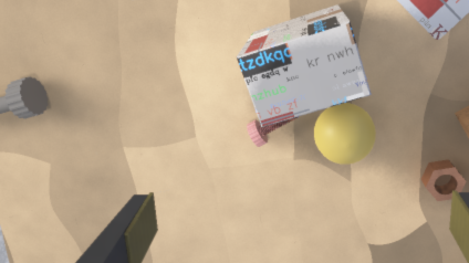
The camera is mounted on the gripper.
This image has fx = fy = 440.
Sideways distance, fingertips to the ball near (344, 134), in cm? 3.0 centimeters right.
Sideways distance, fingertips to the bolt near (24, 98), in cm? 19.2 centimeters left.
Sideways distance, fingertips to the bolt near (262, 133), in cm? 2.6 centimeters left.
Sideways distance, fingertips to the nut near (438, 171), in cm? 10.3 centimeters right.
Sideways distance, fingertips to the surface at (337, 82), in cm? 2.0 centimeters right.
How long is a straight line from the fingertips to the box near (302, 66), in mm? 110 millimeters.
